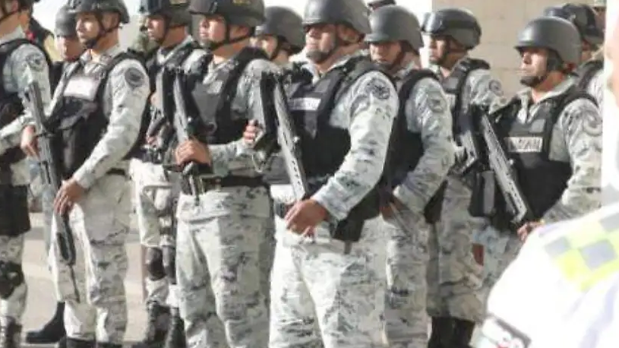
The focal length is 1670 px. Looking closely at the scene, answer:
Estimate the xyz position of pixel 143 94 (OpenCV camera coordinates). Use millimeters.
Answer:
(-804, -385, 8101)

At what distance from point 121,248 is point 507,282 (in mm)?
6672

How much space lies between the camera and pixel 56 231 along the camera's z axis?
8146 mm

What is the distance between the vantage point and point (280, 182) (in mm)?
7136

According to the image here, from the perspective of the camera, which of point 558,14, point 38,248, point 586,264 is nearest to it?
point 586,264

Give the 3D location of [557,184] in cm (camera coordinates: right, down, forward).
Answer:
(126, 5, 857)

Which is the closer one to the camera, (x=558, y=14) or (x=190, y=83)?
(x=190, y=83)

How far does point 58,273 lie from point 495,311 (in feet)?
22.4

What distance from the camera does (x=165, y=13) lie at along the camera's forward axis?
892cm

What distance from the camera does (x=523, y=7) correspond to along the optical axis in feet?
50.7

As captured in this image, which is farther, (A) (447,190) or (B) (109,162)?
(A) (447,190)

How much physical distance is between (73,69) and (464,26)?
263 cm

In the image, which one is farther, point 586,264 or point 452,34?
point 452,34

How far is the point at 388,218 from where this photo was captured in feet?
23.3

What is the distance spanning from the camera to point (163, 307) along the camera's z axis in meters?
9.85

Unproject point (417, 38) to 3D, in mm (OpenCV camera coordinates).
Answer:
(515, -648, 8014)

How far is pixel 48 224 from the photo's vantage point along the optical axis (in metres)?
9.23

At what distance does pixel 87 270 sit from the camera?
27.0 feet

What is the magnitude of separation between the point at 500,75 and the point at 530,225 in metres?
6.96

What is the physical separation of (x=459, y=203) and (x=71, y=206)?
2596 millimetres

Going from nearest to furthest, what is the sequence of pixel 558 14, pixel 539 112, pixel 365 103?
1. pixel 365 103
2. pixel 539 112
3. pixel 558 14

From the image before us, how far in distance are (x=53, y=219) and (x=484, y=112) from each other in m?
2.35

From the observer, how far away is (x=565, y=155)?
8.56 meters
